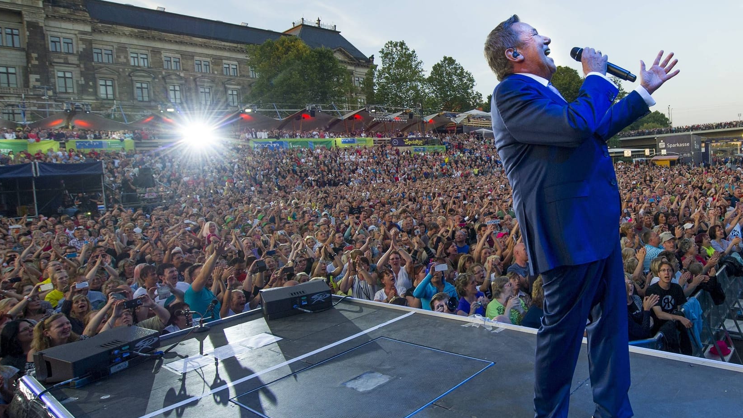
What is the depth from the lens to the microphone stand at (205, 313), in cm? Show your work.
Opposite edges: (199, 300), (204, 331)
Physical size parallel to the image plane ≈ 24.7 cm
Size in pixels = √((204 - 199)² + (331 - 300)²) = 31 px
Focal length ≈ 500 px
Depth = focal length × physical size / size in pixels = 500 × 24.7 / 31 = 398.4 cm
